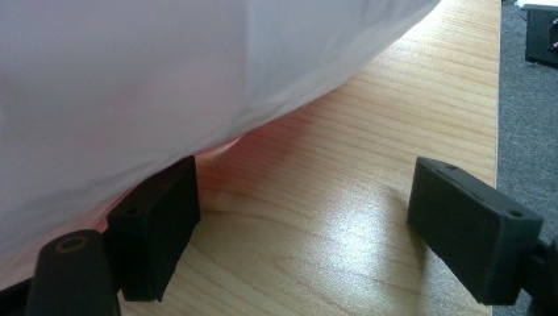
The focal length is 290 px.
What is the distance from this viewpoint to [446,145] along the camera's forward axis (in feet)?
0.383

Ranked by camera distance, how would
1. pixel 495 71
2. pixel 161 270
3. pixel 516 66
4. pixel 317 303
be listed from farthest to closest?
1. pixel 516 66
2. pixel 495 71
3. pixel 317 303
4. pixel 161 270

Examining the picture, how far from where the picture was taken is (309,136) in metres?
0.120

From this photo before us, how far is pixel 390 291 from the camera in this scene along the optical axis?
9.0cm

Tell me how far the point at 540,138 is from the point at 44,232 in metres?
1.165

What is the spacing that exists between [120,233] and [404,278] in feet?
0.276

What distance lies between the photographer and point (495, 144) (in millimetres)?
116

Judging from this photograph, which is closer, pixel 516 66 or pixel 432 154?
pixel 432 154

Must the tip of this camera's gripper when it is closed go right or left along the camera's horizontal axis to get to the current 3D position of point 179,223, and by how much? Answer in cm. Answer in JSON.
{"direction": "left", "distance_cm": 3.5}

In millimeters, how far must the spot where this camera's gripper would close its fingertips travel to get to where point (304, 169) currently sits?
2

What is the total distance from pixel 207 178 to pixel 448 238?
82 millimetres

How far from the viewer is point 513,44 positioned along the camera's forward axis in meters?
1.062

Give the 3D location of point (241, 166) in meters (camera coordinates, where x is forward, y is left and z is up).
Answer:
(0.114, 0.015, -0.004)

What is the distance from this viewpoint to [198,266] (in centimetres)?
9.5

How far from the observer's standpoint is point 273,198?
10.6 centimetres

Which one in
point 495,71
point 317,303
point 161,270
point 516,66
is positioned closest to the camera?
point 161,270

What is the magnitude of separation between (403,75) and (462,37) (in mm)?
45

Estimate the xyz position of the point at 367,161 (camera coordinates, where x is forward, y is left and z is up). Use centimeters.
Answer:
(11.4, -3.5, -0.1)

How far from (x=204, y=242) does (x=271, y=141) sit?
47 millimetres

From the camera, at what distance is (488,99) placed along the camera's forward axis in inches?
5.03

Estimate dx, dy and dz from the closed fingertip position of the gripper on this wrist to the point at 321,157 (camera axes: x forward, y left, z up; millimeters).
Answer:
(2, -8, 7)

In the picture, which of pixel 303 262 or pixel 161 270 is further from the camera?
pixel 303 262

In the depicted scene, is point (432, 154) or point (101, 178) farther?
point (432, 154)

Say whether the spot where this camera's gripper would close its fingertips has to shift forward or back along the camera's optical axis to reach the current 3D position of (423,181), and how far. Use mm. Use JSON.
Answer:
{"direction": "back", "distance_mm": 30}

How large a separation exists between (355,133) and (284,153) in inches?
1.23

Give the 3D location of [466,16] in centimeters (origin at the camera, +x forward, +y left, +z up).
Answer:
(15.7, -10.4, 7.8)

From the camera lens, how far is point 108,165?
0.255 feet
